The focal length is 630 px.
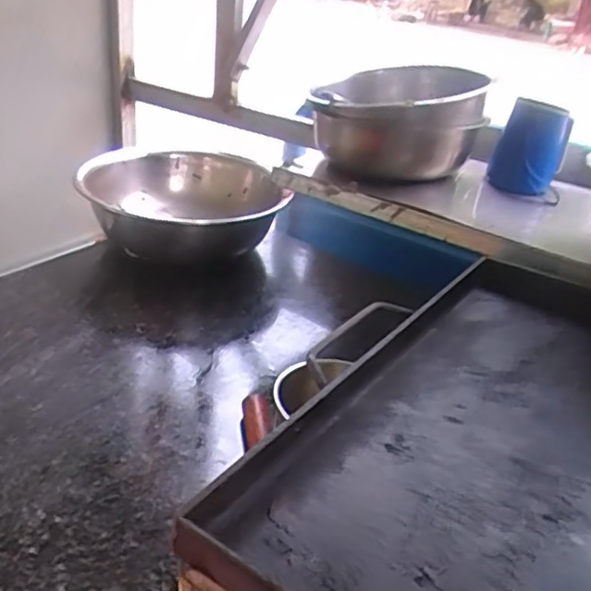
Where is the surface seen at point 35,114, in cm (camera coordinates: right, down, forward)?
(-53.5, -37.3, 129.6)

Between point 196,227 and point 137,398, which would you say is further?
point 196,227

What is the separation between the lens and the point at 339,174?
2.895 ft

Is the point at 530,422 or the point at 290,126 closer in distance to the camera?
the point at 530,422

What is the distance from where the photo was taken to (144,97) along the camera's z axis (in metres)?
1.295

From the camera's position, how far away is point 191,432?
69.4 cm

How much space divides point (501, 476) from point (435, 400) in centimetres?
8.9

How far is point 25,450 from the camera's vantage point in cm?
64.0

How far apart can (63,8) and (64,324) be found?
2.124 ft

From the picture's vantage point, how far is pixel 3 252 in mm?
1441

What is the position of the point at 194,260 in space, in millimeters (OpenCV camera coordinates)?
(-156, -54, 971)

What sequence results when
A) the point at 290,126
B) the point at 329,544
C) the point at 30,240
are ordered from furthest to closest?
1. the point at 30,240
2. the point at 290,126
3. the point at 329,544

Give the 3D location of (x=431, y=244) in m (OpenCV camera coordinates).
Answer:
(0.257, -0.096, 1.193)

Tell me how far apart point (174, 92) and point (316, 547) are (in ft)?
3.504

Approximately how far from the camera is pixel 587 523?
0.396m

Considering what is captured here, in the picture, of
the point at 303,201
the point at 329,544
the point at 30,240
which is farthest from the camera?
the point at 30,240

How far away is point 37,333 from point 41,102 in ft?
2.174

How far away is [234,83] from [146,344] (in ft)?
1.855

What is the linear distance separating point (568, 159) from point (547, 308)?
0.429 m

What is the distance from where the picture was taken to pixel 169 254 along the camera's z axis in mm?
965

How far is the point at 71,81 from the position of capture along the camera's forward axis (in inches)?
49.82

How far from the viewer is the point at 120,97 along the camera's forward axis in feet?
4.333

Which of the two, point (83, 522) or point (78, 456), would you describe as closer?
point (83, 522)
